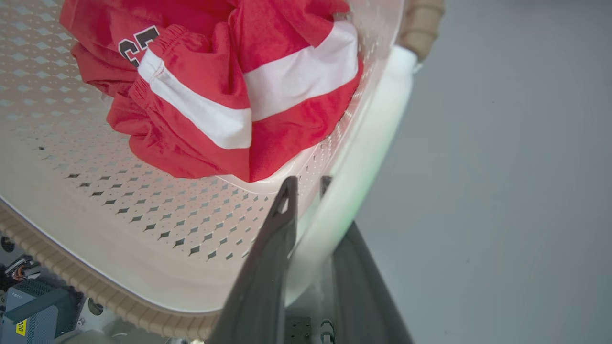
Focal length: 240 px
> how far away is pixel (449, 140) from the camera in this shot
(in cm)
It's roughly 42.6 cm from the lens.
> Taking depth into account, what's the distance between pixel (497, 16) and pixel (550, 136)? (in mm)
That's roughly 249 mm.
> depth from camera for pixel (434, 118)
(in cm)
Roughly 42.6 cm.
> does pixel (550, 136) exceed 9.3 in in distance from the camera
Yes.
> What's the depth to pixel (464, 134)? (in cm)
About 42.6 cm from the camera.
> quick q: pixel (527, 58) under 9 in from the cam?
No.
